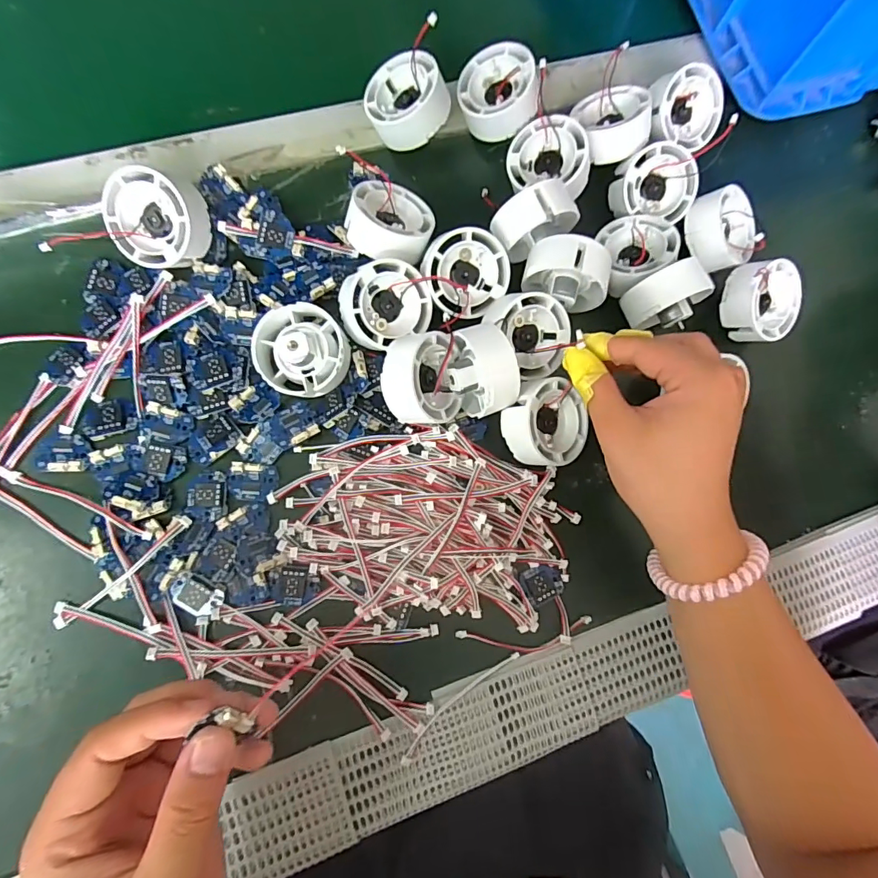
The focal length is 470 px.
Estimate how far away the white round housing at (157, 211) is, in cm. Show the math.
Endpoints: (102, 217), (210, 217)
Real size ≈ 6.5 cm
Apparent size = 210 − 102 = 108 px
Distance = focal length × real size ÷ apparent size = 470 × 6.5 ÷ 108 = 28.3 cm
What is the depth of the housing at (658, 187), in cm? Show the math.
Endpoints: (608, 188), (698, 188)
Real size ≈ 6.3 cm
Apparent size = 698 − 608 = 90 px
Distance = focal length × real size ÷ apparent size = 470 × 6.3 ÷ 90 = 32.9 cm
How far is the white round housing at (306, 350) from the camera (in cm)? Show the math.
Endpoints: (250, 350), (351, 350)
Real size ≈ 6.0 cm
Apparent size = 351 − 250 = 101 px
Distance = focal length × real size ÷ apparent size = 470 × 6.0 ÷ 101 = 27.9 cm
